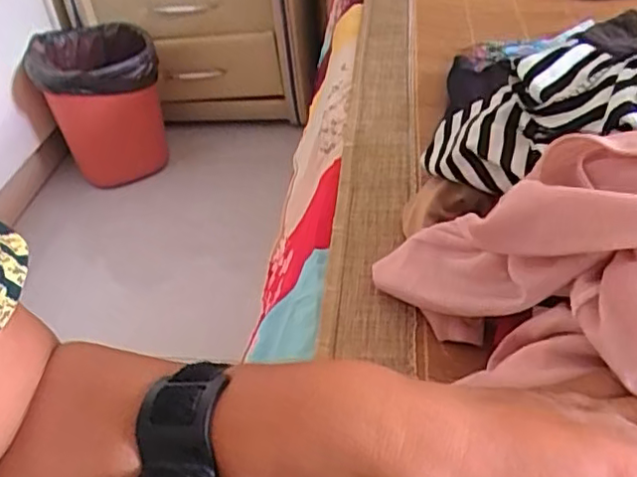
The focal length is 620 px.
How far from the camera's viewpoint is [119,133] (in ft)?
4.361

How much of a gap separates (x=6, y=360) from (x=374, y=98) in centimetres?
44.9

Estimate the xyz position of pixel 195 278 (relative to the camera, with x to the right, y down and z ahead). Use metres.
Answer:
(-0.306, 0.100, 1.544)

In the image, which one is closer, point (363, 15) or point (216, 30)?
point (363, 15)

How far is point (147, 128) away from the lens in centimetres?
134.5

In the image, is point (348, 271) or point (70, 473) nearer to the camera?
point (70, 473)

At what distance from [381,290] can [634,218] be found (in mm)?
183

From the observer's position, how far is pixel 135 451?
0.873 ft

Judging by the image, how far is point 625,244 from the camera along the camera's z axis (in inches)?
10.08

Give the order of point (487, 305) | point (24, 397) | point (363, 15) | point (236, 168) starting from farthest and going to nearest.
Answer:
point (236, 168) → point (363, 15) → point (487, 305) → point (24, 397)

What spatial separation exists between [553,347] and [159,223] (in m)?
1.362

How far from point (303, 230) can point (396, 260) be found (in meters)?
0.205

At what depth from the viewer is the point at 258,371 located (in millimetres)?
275

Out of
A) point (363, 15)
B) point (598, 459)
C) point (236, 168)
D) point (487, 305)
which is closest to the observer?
point (598, 459)

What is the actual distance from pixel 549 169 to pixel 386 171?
0.227 meters

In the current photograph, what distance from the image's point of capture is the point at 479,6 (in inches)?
33.81

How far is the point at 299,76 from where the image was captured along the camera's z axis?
4.660 ft

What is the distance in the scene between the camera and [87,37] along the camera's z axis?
1.325m

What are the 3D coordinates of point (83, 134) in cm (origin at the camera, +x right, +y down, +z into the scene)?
(-49.4, -21.9, 131.0)

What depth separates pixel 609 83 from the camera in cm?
33.2

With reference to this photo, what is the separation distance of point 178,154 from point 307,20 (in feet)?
1.598

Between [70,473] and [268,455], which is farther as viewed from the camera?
[70,473]

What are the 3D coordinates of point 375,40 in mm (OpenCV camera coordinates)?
(65, -227, 720)
